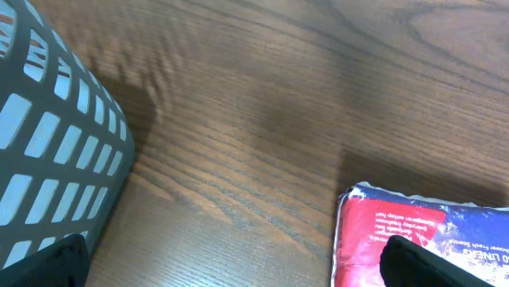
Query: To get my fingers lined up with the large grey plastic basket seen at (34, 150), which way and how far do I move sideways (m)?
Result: 0.101 left
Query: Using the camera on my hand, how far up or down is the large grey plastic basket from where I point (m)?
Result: 0.003 up
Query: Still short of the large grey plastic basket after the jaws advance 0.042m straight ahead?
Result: Yes
